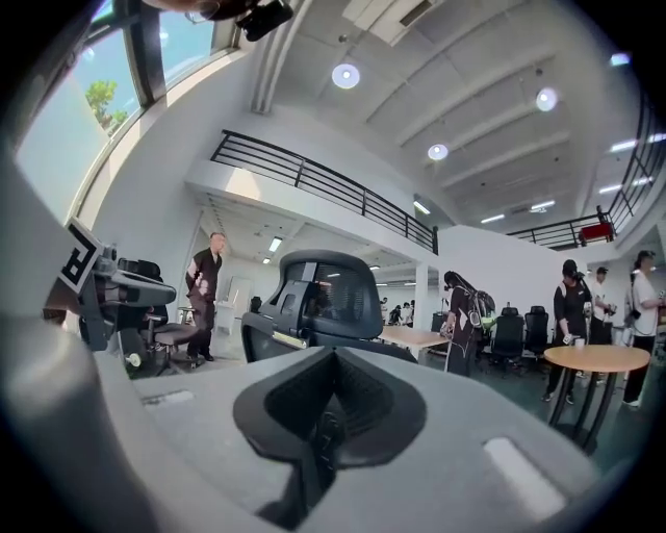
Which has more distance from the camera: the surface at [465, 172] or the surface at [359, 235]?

The surface at [465, 172].

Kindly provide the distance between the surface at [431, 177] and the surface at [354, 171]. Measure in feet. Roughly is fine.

~14 feet.

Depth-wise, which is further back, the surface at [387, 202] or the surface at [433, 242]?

The surface at [433, 242].

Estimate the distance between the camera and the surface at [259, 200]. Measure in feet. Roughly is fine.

~7 feet.

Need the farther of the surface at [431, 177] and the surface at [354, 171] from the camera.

The surface at [431, 177].

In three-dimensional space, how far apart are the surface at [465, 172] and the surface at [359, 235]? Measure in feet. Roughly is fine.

~19 feet.

